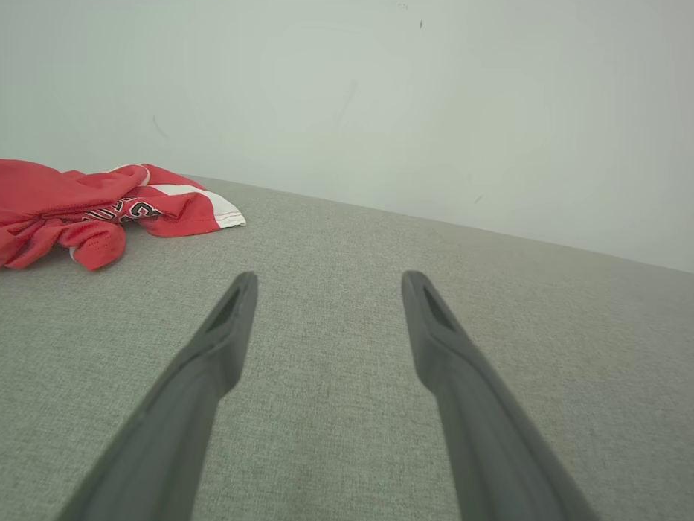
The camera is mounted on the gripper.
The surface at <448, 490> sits 18.4 cm from the camera.
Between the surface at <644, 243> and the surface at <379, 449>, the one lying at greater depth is the surface at <644, 243>.
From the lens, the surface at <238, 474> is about 17.4 cm away.
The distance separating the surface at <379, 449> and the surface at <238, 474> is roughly 7.8 cm.
